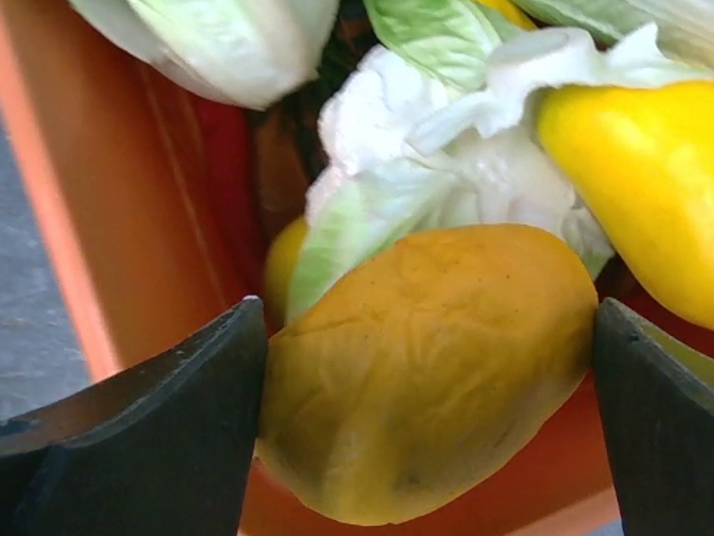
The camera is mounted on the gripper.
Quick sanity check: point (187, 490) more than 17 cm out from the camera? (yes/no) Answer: No
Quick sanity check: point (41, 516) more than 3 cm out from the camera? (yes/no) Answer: Yes
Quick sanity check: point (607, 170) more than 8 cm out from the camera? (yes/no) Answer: Yes
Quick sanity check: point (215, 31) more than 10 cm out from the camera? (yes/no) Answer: Yes
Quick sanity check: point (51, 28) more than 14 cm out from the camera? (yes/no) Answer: Yes
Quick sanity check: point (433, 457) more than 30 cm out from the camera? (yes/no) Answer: No
